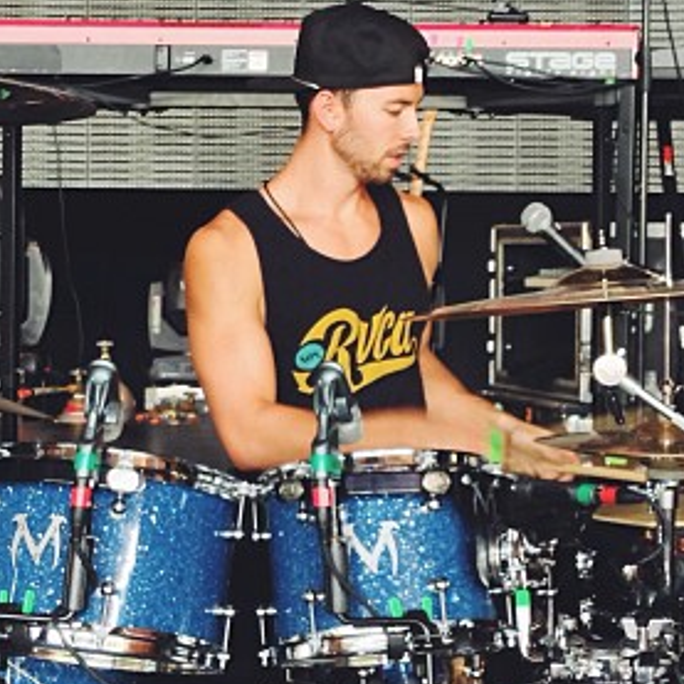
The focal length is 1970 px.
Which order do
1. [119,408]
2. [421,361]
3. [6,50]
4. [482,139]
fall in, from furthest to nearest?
[482,139], [6,50], [421,361], [119,408]

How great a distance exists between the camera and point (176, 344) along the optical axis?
259 inches

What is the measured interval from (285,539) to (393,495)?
0.16 m

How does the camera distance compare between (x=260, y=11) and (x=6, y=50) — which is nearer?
(x=6, y=50)

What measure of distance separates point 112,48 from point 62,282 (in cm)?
288

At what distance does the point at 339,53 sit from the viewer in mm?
3378

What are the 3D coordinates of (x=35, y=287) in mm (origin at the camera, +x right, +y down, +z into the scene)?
(-960, -170, 6159)

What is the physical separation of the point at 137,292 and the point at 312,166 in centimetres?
422

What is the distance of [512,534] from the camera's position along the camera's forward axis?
8.75 feet

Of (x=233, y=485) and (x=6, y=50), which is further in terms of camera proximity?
(x=6, y=50)

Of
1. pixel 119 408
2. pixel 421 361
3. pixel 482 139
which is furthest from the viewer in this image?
pixel 482 139

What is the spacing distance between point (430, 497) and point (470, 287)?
505 centimetres

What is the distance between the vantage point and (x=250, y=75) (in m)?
4.89

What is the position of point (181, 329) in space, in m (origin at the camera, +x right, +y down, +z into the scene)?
(-0.53, -0.04, 6.55)

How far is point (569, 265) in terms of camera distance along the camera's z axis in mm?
5699

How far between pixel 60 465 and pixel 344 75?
109 centimetres

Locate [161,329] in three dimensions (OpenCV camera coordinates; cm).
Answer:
(-60, -4, 658)

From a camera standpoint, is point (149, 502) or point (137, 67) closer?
point (149, 502)

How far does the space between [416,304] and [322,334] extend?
0.25 metres

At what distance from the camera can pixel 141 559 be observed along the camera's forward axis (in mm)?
2539

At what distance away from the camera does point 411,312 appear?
350cm

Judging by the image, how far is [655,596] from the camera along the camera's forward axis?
264 centimetres

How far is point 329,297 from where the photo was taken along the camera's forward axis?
3.36m
